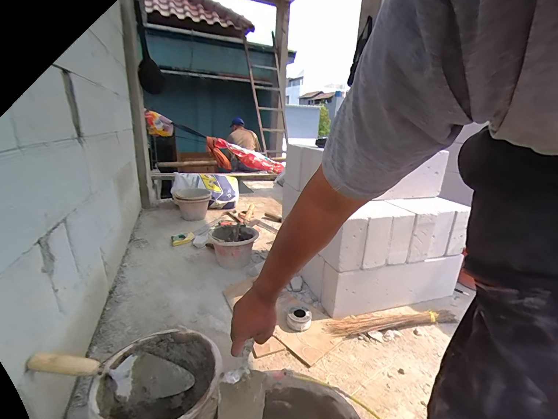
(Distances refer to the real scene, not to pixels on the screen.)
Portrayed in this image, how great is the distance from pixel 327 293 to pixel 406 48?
91.6 centimetres

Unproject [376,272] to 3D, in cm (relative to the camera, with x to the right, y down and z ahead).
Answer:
(37.3, 24.1, 101.0)

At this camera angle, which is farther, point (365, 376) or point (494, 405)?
point (365, 376)

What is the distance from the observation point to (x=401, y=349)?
0.871 m

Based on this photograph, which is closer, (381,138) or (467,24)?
(467,24)

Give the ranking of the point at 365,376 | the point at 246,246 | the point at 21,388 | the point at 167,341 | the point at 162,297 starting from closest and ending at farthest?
the point at 21,388 → the point at 167,341 → the point at 365,376 → the point at 162,297 → the point at 246,246

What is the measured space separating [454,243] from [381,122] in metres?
1.056

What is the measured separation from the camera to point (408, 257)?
103.5 centimetres

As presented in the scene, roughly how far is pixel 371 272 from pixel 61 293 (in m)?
0.957

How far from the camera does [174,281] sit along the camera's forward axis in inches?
47.86

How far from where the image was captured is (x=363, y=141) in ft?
0.920

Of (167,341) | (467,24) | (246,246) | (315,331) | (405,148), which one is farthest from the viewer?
(246,246)

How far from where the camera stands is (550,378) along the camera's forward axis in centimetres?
25.1

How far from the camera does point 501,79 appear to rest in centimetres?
17.8

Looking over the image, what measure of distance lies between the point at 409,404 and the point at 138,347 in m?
0.710

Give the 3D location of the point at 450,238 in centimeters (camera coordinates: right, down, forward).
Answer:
(68.1, 11.5, 105.1)

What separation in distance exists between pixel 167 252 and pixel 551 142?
155.4 centimetres

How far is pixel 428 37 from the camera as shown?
18.0 cm

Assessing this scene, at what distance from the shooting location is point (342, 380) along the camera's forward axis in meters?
0.755

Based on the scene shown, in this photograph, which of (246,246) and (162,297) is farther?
(246,246)

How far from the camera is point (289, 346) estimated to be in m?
0.857

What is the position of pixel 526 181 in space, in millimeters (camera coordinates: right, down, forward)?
(290, -33, 311)

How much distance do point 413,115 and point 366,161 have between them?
78 millimetres
